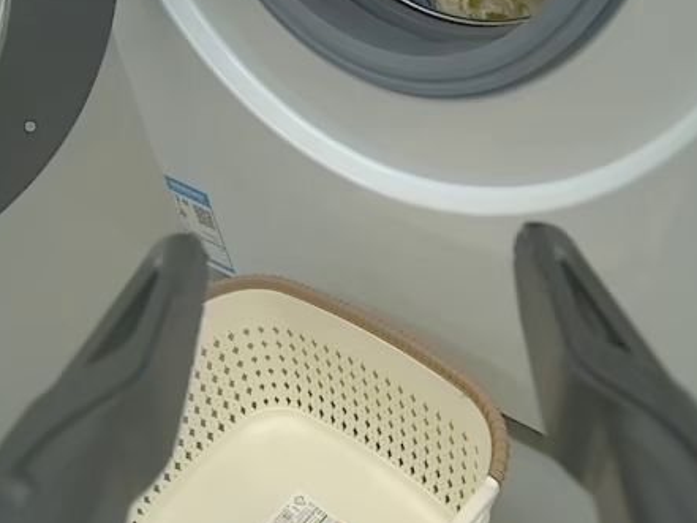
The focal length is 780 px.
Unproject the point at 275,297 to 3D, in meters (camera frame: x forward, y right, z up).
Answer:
(0.634, -0.056, -0.029)

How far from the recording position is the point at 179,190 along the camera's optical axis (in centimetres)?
76.6

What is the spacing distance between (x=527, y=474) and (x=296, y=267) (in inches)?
10.08

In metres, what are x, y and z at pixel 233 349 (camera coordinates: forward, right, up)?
(0.665, -0.094, -0.073)

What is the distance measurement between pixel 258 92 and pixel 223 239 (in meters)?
0.207

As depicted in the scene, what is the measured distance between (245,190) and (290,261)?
0.077 metres

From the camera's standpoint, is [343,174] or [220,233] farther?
[220,233]

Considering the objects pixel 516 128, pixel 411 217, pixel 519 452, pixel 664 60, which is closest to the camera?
pixel 664 60

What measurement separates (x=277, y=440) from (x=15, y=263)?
1.414 ft

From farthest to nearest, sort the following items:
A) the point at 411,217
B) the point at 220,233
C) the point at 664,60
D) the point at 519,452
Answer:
the point at 220,233 → the point at 519,452 → the point at 411,217 → the point at 664,60

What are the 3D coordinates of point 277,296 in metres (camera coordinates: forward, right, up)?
(0.633, -0.055, -0.028)

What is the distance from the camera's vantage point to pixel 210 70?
1.982 feet

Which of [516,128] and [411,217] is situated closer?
[516,128]

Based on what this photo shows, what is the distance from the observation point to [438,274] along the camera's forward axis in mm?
581

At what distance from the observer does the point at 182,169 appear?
737 mm

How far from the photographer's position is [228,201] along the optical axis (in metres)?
0.718

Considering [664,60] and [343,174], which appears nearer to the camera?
[664,60]

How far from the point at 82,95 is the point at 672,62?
1.318 feet

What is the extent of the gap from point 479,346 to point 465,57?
0.240 metres

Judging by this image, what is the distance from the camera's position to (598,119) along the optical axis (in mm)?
422

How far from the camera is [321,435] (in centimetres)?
67.9

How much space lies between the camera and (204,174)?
71.5 cm

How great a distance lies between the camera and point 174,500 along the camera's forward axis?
65.9 centimetres
